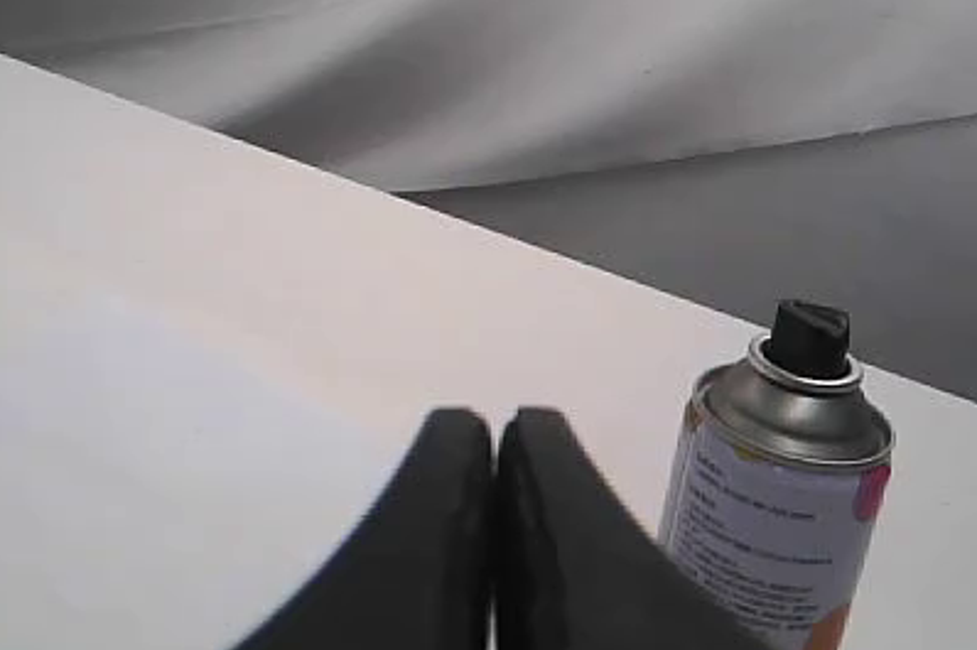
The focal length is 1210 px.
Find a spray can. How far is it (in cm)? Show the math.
Pixel: (774, 504)
Endpoints: (678, 448), (880, 510)
Size in the image = √((880 - 678)² + (510 - 448)²) = 211 px
Actual size ≈ 5.9 cm
Distance from the camera = focal length · actual size / size in the image = 1210 · 5.9 / 211 = 33.8 cm
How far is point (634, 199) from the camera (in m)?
1.11
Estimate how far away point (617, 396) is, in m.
0.65
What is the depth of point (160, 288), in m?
0.69
